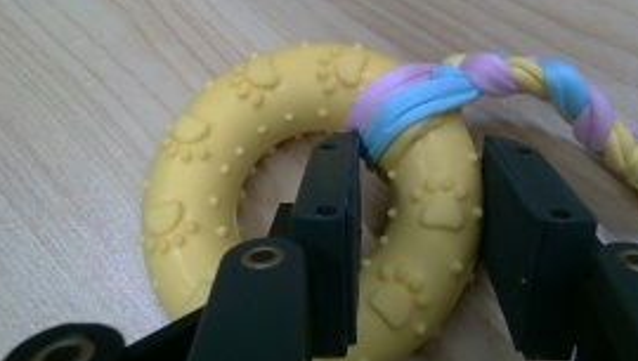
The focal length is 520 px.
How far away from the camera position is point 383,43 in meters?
0.128

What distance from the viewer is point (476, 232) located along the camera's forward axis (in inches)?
3.42

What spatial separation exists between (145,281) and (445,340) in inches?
2.64

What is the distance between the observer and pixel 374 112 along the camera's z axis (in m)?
0.091

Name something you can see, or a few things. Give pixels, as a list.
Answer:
- yellow rubber ring toy (216,154)

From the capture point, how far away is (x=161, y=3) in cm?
14.3

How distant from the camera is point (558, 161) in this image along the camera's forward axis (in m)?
0.112

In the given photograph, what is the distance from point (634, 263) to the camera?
65 mm

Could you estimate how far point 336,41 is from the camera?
0.131 meters

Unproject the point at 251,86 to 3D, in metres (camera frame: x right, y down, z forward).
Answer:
(-0.012, -0.018, 0.097)

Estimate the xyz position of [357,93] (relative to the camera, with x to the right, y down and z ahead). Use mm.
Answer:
(7, -16, 94)

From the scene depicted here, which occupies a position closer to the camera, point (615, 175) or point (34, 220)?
point (615, 175)

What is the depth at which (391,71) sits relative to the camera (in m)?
0.093

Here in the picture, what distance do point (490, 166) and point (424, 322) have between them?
0.029m

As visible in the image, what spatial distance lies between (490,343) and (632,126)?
59 millimetres

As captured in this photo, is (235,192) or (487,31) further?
(487,31)
